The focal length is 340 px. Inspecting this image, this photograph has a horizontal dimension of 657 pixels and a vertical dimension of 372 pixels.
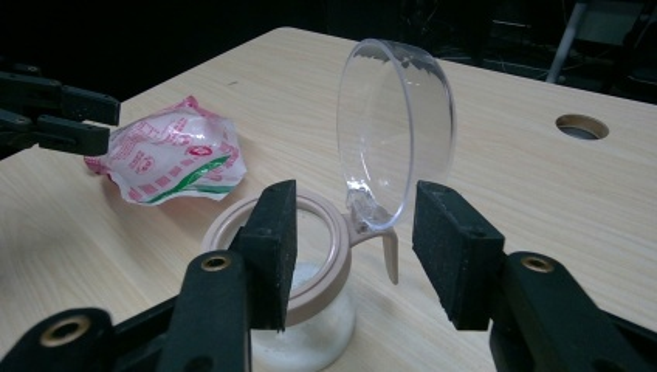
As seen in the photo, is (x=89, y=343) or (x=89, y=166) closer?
(x=89, y=343)

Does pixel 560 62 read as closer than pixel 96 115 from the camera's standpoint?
No

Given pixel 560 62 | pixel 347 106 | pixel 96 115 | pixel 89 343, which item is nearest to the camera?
pixel 89 343

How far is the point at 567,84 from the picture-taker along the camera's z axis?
1.489 m

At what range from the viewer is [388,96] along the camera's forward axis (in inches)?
6.30

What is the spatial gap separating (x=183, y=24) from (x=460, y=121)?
3.738 ft

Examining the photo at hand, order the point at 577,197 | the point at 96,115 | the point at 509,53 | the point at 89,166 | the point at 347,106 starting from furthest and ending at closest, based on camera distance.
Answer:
the point at 509,53, the point at 89,166, the point at 577,197, the point at 96,115, the point at 347,106

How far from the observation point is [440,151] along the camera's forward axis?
0.113 m

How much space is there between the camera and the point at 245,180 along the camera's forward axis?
0.352 m

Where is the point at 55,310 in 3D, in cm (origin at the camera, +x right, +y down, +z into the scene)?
(-21.4, 9.8, 26.3)

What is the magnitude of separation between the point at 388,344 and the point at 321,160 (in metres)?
0.200

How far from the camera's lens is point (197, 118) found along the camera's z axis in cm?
33.3

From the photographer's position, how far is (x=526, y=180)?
31.8 centimetres

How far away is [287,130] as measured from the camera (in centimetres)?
41.1

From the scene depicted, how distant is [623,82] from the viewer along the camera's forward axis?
878mm

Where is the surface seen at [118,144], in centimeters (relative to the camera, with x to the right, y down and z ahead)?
(-21.1, -4.1, 33.8)

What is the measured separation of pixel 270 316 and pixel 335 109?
384mm

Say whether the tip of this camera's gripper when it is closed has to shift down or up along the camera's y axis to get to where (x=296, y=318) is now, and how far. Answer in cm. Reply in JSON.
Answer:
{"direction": "down", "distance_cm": 5.6}

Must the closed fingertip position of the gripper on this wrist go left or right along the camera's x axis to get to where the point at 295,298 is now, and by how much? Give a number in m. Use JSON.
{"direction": "left", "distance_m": 0.024}

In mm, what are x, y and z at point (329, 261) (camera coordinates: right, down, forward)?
(1, 37, 167)

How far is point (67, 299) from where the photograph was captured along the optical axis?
26.9 cm

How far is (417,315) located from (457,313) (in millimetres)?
175

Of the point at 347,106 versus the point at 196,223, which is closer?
the point at 347,106

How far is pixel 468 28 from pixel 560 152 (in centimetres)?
154.5

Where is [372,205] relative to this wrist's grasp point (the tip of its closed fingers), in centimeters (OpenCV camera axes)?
(1.4, 0.3, 5.8)

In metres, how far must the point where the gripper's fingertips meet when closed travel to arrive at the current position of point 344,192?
0.215

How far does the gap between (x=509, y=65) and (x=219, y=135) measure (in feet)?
5.919
